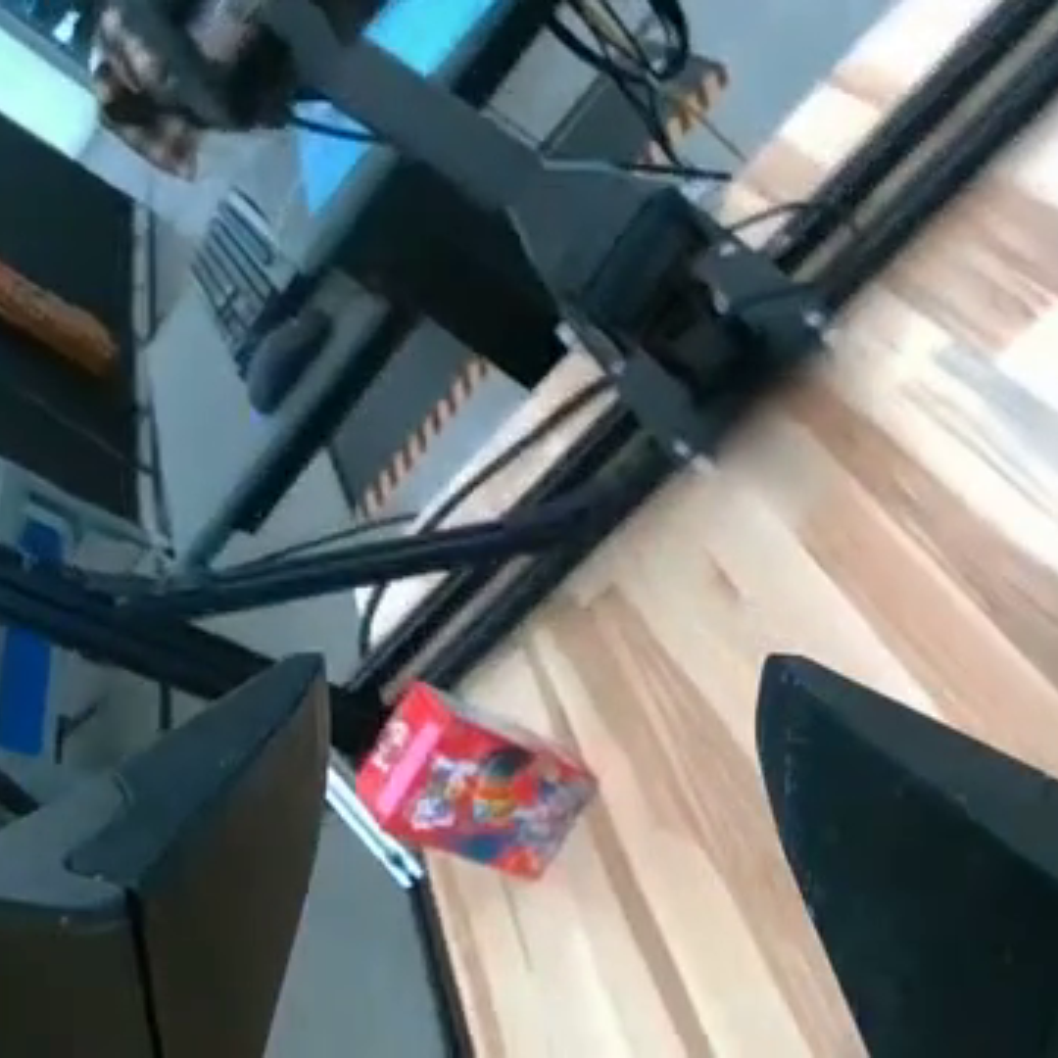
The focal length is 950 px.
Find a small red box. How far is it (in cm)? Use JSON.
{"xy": [471, 792], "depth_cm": 51.8}
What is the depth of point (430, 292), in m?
0.943
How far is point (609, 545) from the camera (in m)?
0.642
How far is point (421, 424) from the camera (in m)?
3.031
